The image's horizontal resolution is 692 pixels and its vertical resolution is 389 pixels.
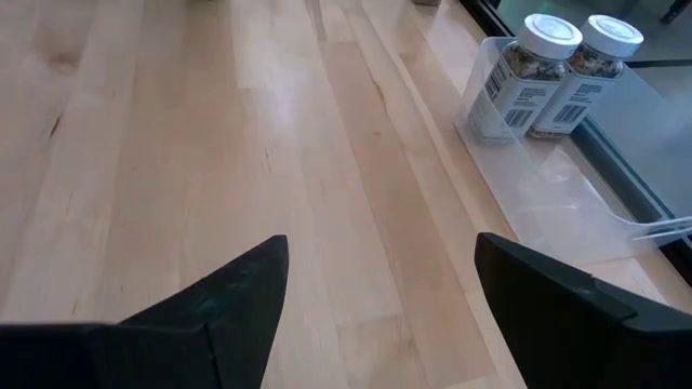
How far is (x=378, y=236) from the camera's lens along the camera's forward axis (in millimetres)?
266

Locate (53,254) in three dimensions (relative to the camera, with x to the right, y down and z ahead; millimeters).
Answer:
(-186, 37, 222)

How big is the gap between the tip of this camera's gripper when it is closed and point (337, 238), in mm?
152

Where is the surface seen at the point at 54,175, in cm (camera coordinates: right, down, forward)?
(-21.2, -1.5, 25.5)

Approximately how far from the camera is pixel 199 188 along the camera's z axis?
267mm

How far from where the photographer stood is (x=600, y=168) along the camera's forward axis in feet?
1.109

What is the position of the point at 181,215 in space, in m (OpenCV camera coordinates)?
(-0.117, 0.013, 0.251)

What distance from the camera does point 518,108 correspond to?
0.302 meters

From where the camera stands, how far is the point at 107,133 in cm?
28.4

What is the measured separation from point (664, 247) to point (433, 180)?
0.664 feet

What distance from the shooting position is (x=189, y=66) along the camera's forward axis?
34.7cm

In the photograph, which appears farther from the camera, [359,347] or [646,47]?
[646,47]

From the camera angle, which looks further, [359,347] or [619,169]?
[619,169]

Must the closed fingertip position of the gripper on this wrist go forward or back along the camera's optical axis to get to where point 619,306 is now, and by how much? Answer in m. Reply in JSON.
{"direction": "back", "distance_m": 0.048}

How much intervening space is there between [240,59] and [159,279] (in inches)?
9.51

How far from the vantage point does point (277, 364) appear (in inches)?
8.09

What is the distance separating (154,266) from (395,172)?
0.644 feet

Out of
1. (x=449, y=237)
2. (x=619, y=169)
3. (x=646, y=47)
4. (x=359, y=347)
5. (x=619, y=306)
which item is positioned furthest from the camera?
(x=646, y=47)

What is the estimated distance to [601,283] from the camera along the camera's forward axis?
7.1 centimetres

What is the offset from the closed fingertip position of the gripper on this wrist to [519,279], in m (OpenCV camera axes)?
(0.031, 0.001, -0.026)

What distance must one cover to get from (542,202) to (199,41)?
376 millimetres

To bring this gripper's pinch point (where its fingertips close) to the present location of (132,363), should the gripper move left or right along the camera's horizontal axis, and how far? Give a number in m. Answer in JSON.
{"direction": "left", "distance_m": 0.036}

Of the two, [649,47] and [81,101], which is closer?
[81,101]

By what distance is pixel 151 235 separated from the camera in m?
0.240

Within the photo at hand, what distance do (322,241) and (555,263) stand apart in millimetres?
187

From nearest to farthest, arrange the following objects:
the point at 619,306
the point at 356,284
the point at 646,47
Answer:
1. the point at 619,306
2. the point at 356,284
3. the point at 646,47

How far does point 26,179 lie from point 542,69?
1.285 feet
